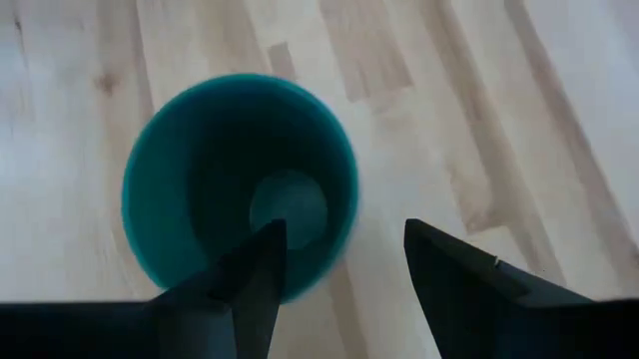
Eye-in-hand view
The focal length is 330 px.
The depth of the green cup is 17.0 centimeters.
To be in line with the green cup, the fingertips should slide 5.2 centimeters left.
